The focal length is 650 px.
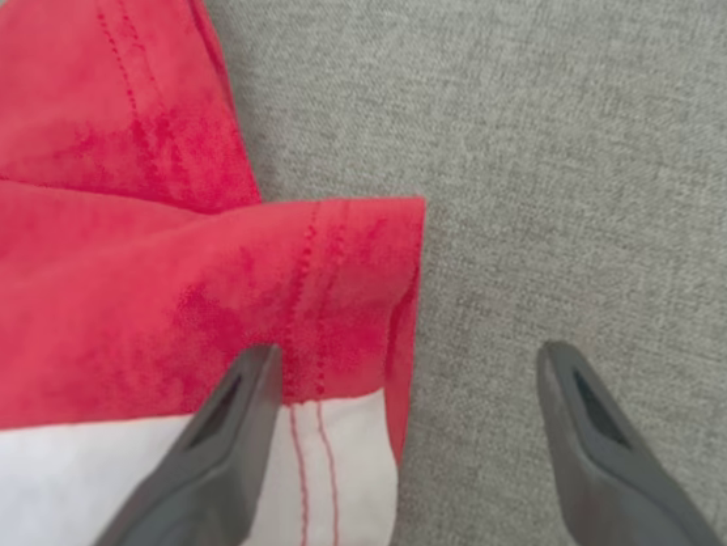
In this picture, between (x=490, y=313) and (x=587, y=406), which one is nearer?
(x=587, y=406)

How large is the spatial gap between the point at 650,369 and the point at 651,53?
6.9 cm

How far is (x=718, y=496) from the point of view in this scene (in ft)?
0.353

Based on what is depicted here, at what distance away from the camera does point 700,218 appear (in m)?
0.124

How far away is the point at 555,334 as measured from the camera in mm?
126

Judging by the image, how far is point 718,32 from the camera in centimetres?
13.5

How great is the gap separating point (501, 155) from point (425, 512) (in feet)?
0.256

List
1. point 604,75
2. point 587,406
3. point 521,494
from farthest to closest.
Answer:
point 604,75 > point 521,494 > point 587,406

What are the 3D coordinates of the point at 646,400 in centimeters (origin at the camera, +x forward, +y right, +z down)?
(11.7, 5.4, 2.4)

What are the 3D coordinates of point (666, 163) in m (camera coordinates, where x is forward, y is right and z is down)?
(0.130, 0.063, -0.023)

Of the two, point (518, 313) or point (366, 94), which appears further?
point (366, 94)

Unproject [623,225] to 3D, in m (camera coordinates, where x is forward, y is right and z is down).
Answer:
(0.129, 0.053, -0.010)

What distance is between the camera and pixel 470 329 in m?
0.132

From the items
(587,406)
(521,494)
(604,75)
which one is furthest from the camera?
(604,75)

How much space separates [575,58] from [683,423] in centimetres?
8.2

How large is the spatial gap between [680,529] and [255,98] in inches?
5.29

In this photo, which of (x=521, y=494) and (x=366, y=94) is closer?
(x=521, y=494)

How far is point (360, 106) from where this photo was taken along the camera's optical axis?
156mm

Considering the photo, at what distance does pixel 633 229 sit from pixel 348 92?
0.074 metres

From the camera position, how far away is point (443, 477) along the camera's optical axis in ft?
0.411

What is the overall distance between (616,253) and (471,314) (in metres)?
0.032

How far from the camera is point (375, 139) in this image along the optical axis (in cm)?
15.2

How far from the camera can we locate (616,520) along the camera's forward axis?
0.075m
